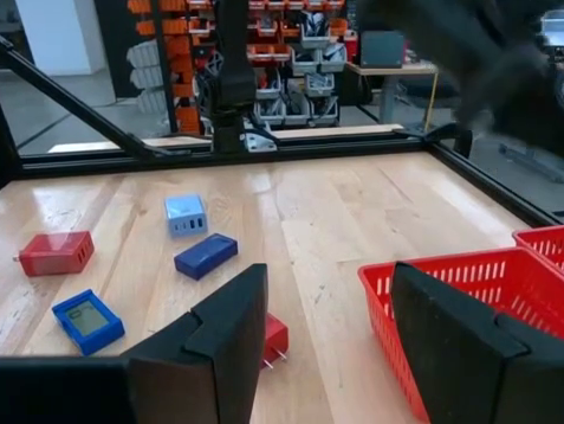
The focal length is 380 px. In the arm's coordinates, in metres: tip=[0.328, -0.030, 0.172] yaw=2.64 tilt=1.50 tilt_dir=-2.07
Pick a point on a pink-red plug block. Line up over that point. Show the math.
Pink-red plug block: pixel (57, 252)
Spot straight below the gripper: below the image
Error right in the image ≈ -0.256 m
Error up in the image ≈ 0.245 m
Image right, in the arm's axes = (cos(yaw), sin(yaw)) = (cos(2.64), sin(2.64)) = (-0.877, 0.481)
Image up, in the arm's axes = (-sin(yaw), cos(yaw)) = (-0.481, -0.877)
Move = error right × image right + error up × image up = -0.256 × (-0.877, 0.481) + 0.245 × (-0.481, -0.877) = (0.107, -0.338) m
New position = tip + move = (0.328, -0.030) + (0.107, -0.338) = (0.435, -0.368) m
Length of the move = √(0.107² + (-0.338)²) = 0.355 m
Lined up before the move (within 0.02 m)? 0.355 ≥ 0.02, so no
